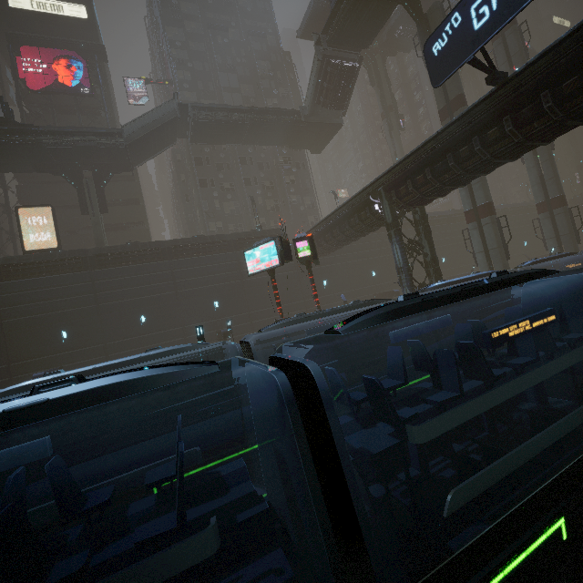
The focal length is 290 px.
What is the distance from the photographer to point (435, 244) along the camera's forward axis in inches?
1506

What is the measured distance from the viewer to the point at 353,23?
26203 millimetres

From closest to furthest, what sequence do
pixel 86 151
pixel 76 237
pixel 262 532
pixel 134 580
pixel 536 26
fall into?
pixel 134 580, pixel 262 532, pixel 86 151, pixel 76 237, pixel 536 26

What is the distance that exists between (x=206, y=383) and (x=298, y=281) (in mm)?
20638

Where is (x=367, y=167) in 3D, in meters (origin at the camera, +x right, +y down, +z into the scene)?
(20.30, -33.19, 77.81)

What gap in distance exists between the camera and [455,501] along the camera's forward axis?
3953 mm

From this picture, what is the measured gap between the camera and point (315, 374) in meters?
3.67

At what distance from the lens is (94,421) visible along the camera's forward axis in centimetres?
848

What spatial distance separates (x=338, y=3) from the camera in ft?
81.7

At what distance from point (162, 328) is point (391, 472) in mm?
22972

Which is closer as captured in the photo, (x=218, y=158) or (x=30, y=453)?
(x=30, y=453)

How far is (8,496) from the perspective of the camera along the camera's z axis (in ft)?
11.3

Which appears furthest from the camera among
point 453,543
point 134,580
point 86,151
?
point 86,151

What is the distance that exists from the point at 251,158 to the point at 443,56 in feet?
109

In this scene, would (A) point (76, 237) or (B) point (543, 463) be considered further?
(A) point (76, 237)

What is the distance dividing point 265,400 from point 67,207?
40.8 meters

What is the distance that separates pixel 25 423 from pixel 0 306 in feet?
84.7

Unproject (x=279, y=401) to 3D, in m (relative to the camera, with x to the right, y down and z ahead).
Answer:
(-0.15, 1.36, 3.61)

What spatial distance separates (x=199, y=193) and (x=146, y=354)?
105ft

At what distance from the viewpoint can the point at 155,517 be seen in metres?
3.19

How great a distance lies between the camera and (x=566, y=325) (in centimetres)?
657

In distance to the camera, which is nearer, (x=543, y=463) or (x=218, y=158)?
(x=543, y=463)

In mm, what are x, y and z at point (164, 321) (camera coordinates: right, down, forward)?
(-10994, 2561, 25219)
